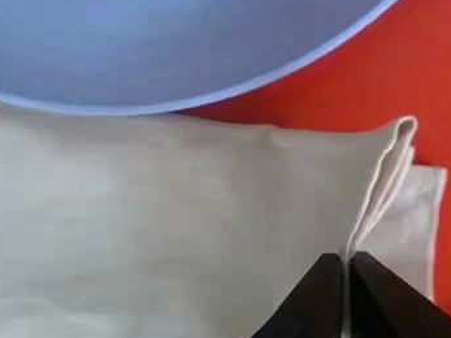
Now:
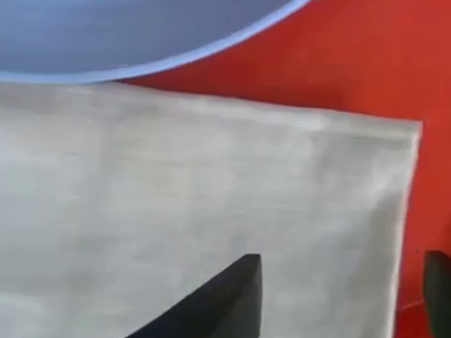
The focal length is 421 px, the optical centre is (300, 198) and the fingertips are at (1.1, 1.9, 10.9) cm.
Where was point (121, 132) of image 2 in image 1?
[184, 160]
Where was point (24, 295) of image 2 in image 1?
[99, 313]
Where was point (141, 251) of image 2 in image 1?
[204, 272]
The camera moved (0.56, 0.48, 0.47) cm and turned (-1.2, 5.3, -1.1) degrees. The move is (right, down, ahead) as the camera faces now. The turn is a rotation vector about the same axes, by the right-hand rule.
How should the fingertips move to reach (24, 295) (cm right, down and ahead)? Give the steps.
In image 1: (99, 313)
Lens distortion: small
Without the rotation = (99, 313) rotated by (1.2, -5.3, 1.1) degrees = (48, 305)
Parallax in x = 48 - 24 = 24 px
Pixels from centre = 48 - 300 = -252 px
Depth = (focal length * move right - pixels from centre * move ahead) / parallax = (421 * 0.56 - (-252) * 0.47) / 24 = (235.76 - (-118.44)) / 24 = 354.2 / 24 = 14.8 cm
Right of the camera = (x - centre x) * depth / focal length = (24 - 300) * 14.8 / 421 = -9.7 cm
Down from the camera = (y - centre y) * depth / focal length = (295 - 198) * 14.8 / 421 = 3.4 cm
From the fingertips = (right, down, depth) - fingertips = (-9.7, 3.4, 14.8) - (1.1, 1.9, 10.9) = (-10.8, 1.5, 3.9) cm
Would closing now pinch that exact spot? no
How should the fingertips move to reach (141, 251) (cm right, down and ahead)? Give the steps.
In image 1: (204, 272)
Lens distortion: small, but the shift is too small to rely on once the turn is undone
Estimated depth: about 14.7 cm
Right of the camera = (x - centre x) * depth / focal length = (141 - 300) * 14.7 / 421 = -5.6 cm
Down from the camera = (y - centre y) * depth / focal length = (251 - 198) * 14.7 / 421 = 1.9 cm
From the fingertips = (right, down, depth) - fingertips = (-5.6, 1.9, 14.7) - (1.1, 1.9, 10.9) = (-6.7, 0.0, 3.8) cm
Would closing now pinch that exact spot? no
